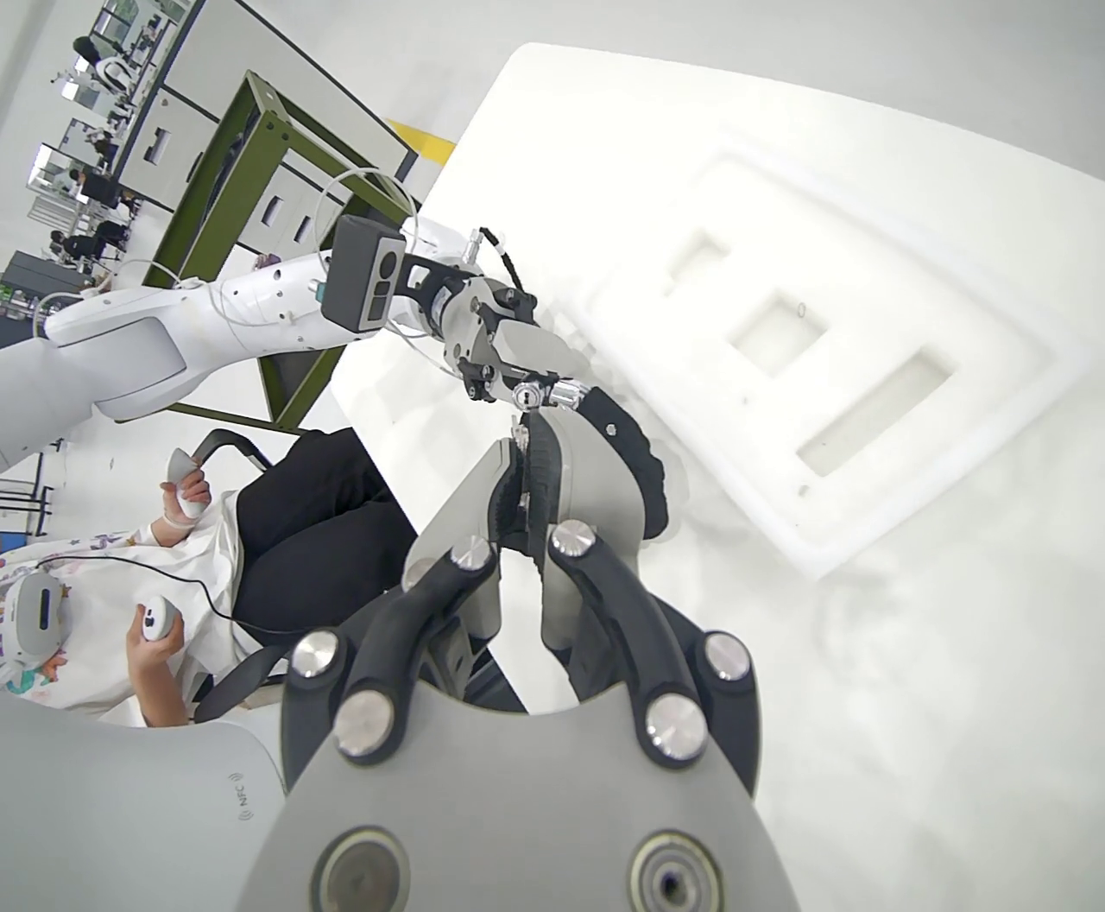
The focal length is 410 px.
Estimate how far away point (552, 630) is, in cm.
9.4
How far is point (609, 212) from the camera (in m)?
0.42
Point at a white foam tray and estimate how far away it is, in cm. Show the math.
Location: (784, 321)
Opposite edges: (692, 451), (924, 233)
Span in pixels = sqrt((924 - 692)^2 + (451 - 233)^2) = 318 px
Physical span: about 21.3 cm
Depth = focal length * physical span / span in pixels = 410 * 21.3 / 318 = 27.5 cm
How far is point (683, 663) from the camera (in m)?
0.07
